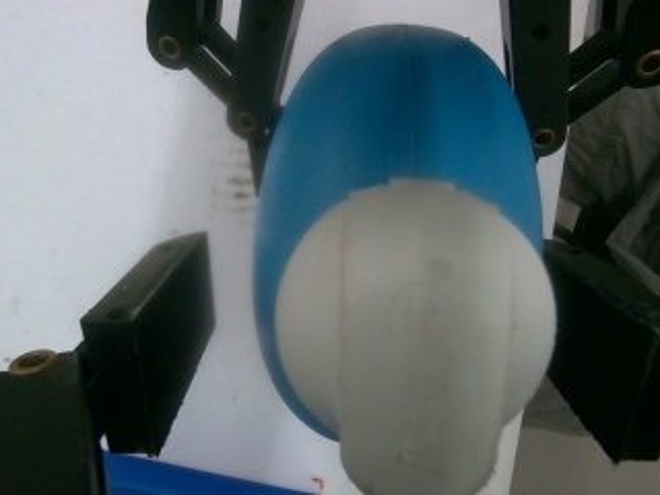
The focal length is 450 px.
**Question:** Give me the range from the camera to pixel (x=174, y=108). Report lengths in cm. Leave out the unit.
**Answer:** 34.8

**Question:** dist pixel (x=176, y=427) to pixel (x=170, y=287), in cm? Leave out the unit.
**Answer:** 31.3

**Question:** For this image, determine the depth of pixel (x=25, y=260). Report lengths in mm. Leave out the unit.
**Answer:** 353

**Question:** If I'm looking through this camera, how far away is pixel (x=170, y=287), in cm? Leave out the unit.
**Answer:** 8.3

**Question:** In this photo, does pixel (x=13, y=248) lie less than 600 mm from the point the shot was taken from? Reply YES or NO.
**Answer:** YES

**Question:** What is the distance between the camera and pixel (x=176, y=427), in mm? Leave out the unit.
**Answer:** 350

